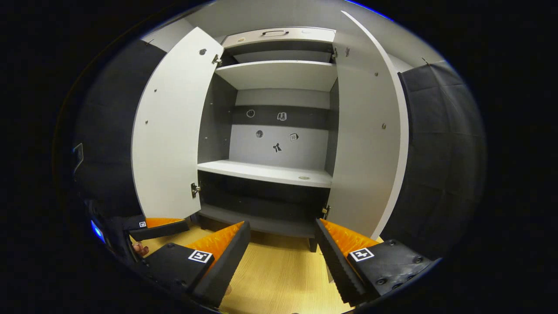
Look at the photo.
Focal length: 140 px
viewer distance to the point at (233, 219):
47.7 centimeters
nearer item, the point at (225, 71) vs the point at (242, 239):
the point at (242, 239)
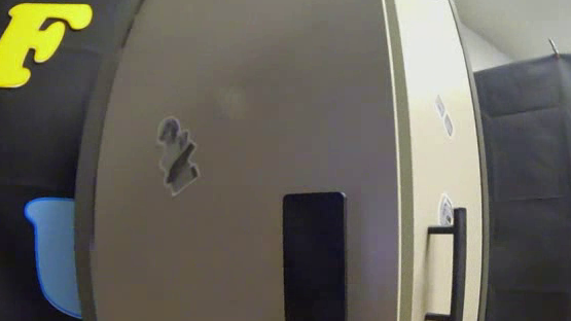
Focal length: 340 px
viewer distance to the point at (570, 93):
86.1 centimeters
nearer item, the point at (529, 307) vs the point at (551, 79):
the point at (529, 307)
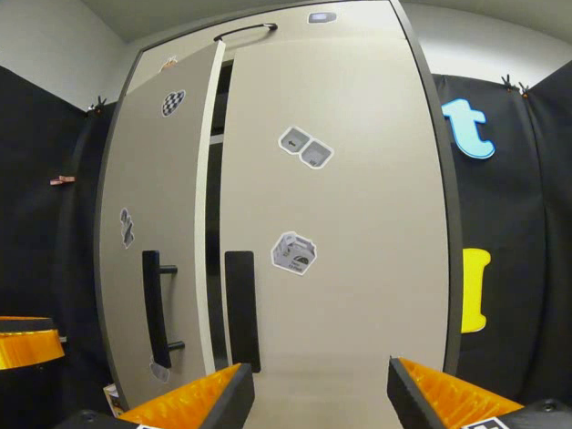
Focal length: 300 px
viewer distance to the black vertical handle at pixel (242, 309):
29.9 centimeters
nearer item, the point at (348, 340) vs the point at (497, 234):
the point at (348, 340)
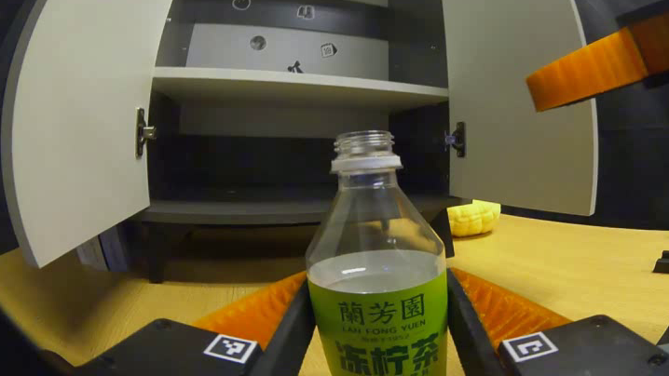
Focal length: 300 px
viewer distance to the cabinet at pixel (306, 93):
45.5 centimeters
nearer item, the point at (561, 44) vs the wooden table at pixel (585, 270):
the point at (561, 44)
